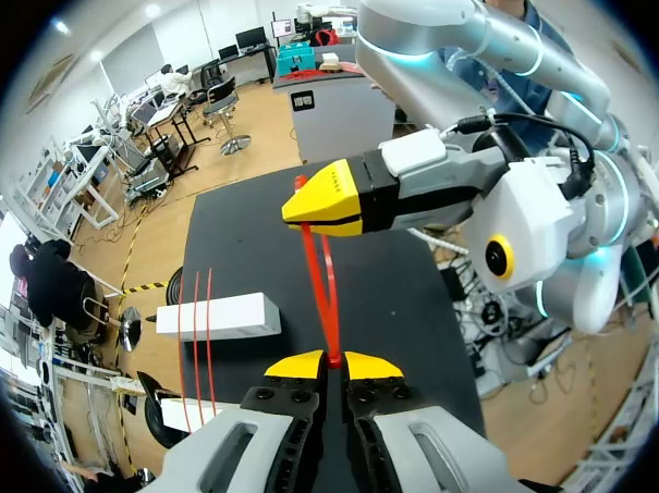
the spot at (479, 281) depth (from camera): 1.057 meters
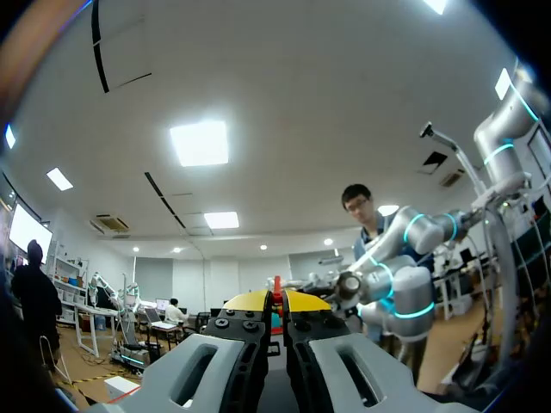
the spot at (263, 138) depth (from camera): 1.851 meters
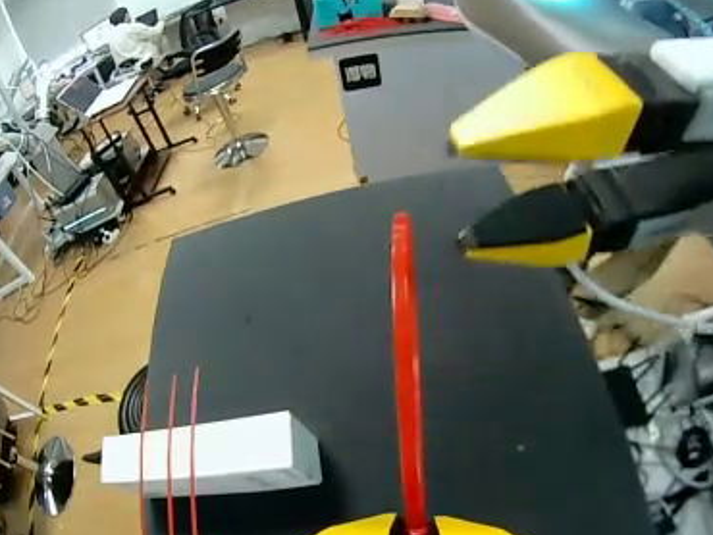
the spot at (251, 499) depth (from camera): 0.456 meters
